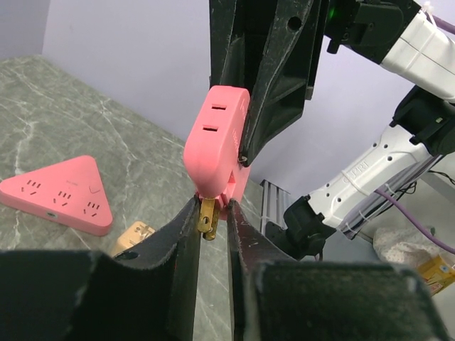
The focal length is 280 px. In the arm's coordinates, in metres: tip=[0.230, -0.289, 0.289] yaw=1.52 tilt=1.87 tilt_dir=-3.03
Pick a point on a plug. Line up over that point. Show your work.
Plug: at (217, 142)
Going straight down, the gripper lands at: (215, 205)
Gap right in the image ≈ -0.017 m
Gap up in the image ≈ -0.013 m (measured parallel to the ground, though from here the point appears above the landing spot)
Image right, in the arm's axes = (cos(yaw), sin(yaw)) = (cos(1.52), sin(1.52)) = (0.051, 0.999)
Image up, in the arm's axes = (-sin(yaw), cos(yaw)) = (-0.999, 0.051)
Move = gap right × image right + gap up × image up = -0.017 × (0.051, 0.999) + (-0.013) × (-0.999, 0.051) = (0.012, -0.018) m
Goal = tip + move = (0.230, -0.289) + (0.012, -0.018) = (0.242, -0.307) m
Length of the move = √(0.012² + (-0.018)²) = 0.022 m
Lined up before moving (within 0.02 m)? 0.022 ≥ 0.02, so no
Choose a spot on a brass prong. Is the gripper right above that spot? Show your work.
Brass prong: at (206, 219)
Going straight down, the gripper lands at: (215, 205)
Gap right in the image ≈ -0.006 m
Gap up in the image ≈ -0.019 m
Image right, in the arm's axes = (cos(yaw), sin(yaw)) = (cos(1.52), sin(1.52)) = (0.051, 0.999)
Image up, in the arm's axes = (-sin(yaw), cos(yaw)) = (-0.999, 0.051)
Move = gap right × image right + gap up × image up = -0.006 × (0.051, 0.999) + (-0.019) × (-0.999, 0.051) = (0.019, -0.007) m
Goal = tip + move = (0.230, -0.289) + (0.019, -0.007) = (0.249, -0.296) m
Length of the move = √(0.019² + (-0.007)²) = 0.02025 m
Lined up (within 0.02 m)? 0.02025 ≥ 0.02, so no
